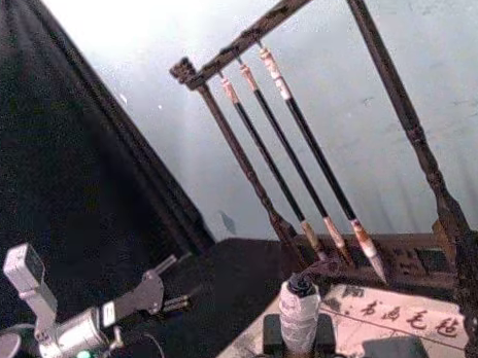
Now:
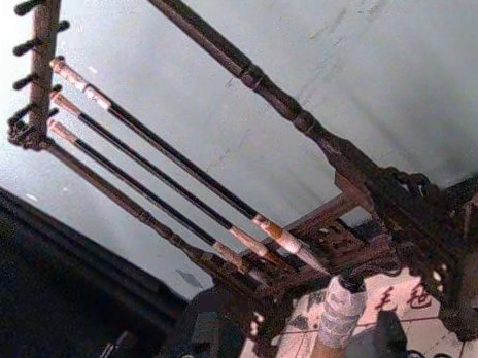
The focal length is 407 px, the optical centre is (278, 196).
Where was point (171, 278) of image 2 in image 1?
[209, 214]
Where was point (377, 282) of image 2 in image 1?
[416, 302]
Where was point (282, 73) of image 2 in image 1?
hidden
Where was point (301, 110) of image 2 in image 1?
[437, 169]
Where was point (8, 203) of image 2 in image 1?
[101, 95]
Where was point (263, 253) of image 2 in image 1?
[340, 245]
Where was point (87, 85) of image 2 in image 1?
[279, 77]
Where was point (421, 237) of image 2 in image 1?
[476, 289]
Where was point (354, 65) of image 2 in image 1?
[476, 136]
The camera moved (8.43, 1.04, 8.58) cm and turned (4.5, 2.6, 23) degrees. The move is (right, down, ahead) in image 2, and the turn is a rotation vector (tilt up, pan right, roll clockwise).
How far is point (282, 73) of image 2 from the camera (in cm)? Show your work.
Same point in image 1: hidden, so can't triangulate
Depth: about 36.7 cm
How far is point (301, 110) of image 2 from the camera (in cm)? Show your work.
Same point in image 1: (437, 169)
Lens distortion: small
Corrected for the turn = (437, 169) rotated by (-4.5, -2.6, -23) degrees = (399, 145)
Disparity in x = 399 - 301 = 98 px
Pixels from centre = 399 - 278 = 121 px
Depth = (focal length * move right - pixels from centre * move ahead) / disparity = (407 * 8.43 - 121 * 8.58) / 98 = (3431.01 - 1038.18) / 98 = 2392.83 / 98 = 24.4 cm
